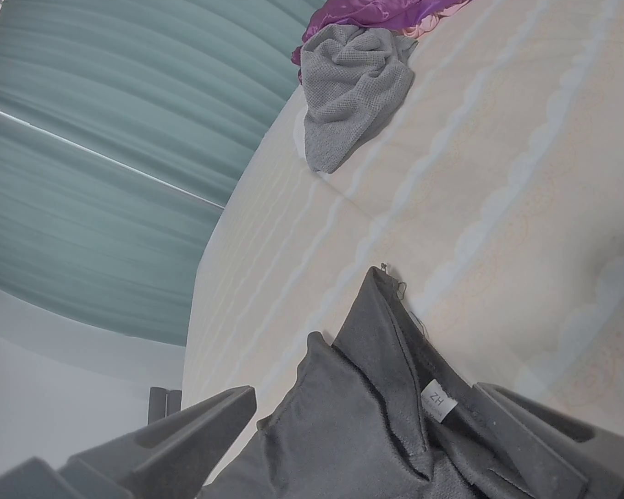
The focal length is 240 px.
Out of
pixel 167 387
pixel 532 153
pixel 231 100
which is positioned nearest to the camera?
pixel 532 153

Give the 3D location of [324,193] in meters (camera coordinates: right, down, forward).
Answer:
(0.015, -0.070, 0.296)

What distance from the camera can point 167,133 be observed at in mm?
1303

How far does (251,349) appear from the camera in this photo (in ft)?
1.07

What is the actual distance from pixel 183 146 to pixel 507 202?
167.7 centimetres

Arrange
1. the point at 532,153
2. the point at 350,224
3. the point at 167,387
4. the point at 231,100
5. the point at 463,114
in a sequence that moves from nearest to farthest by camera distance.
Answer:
the point at 532,153 → the point at 463,114 → the point at 350,224 → the point at 231,100 → the point at 167,387

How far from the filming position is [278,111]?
1.37 m

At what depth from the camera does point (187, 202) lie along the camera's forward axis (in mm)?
1585

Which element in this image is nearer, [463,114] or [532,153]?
[532,153]

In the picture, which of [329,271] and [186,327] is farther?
[186,327]

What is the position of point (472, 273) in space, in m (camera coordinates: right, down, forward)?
(0.090, 0.013, 0.114)

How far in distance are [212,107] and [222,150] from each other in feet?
0.88

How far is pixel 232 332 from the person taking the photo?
1.382 feet

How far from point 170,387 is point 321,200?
2.69 m

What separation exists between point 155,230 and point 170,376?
1.54 metres

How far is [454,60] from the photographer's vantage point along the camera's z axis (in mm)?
187

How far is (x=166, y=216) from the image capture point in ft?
5.26

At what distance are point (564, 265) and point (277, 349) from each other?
0.892 ft

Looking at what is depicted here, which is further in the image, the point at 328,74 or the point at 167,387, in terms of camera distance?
the point at 167,387

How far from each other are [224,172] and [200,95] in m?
0.49

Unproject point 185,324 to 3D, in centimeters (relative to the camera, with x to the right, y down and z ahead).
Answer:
(-129.5, 71.7, 224.5)

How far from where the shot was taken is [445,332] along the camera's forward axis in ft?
0.38

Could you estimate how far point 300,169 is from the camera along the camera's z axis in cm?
41.1
